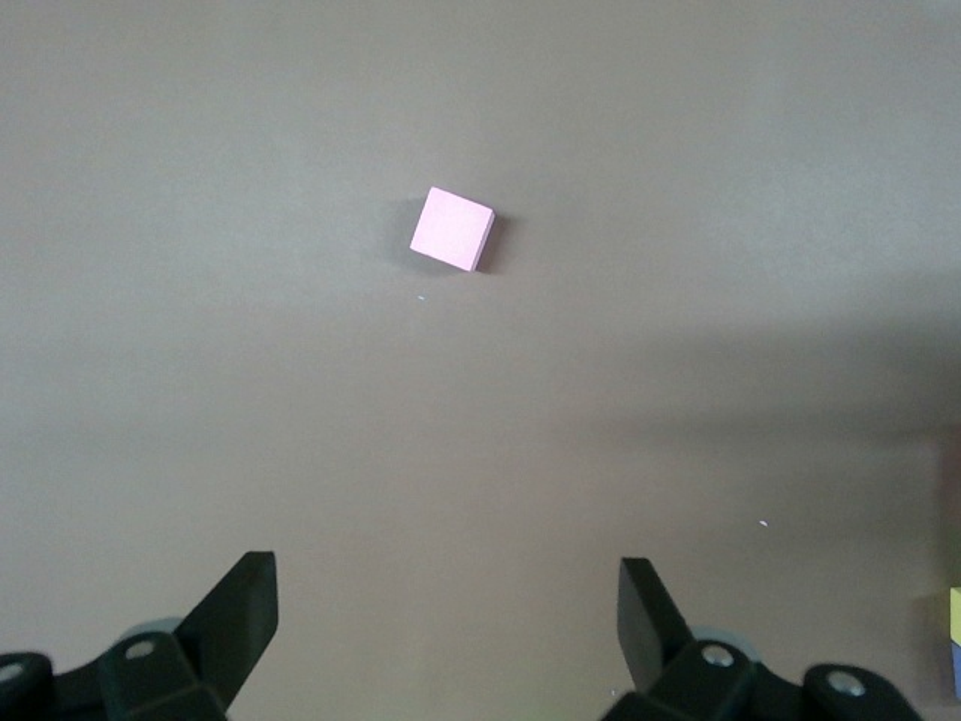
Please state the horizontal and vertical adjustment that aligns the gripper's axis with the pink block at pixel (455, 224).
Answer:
Left: 0.7 inches; up: 6.3 inches.
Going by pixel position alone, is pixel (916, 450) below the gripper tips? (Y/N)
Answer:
N.
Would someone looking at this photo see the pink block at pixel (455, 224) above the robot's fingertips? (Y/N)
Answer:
Y.
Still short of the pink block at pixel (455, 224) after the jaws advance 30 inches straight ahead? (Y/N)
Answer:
N.
